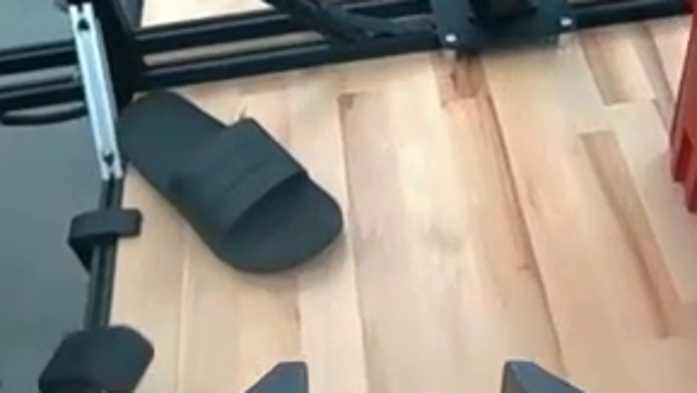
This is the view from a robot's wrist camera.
Please determine how far apart the surface at <47, 177> and the surface at <391, 116> are. (in centimeters) Use a full sentence. The direct distance between the surface at <47, 177> and the surface at <391, 116> works out to 146 centimeters.
In this picture, how far from the camera is the surface at <47, 177>, in centimeters? Use a full sentence. Looking through the camera, the surface at <47, 177> is about 195 centimeters away.
Judge whether the surface at <18, 350> lies more than 300 centimeters away from the camera. No
How far off is the surface at <575, 32> from whoever took this picture, in centimeters? Use a full sentence. The distance between the lens and the surface at <575, 32> is 76 centimeters.
I'd like to know the distance between the surface at <119, 242> and the surface at <575, 32>. (in centimeters) Use a full sentence. The estimated distance from the surface at <575, 32> to the surface at <119, 242> is 47 centimeters.
Would you say the surface at <119, 242> sits under 100 centimeters away from the camera? Yes
does the surface at <261, 169> sit further than 30 centimeters away from the lens Yes
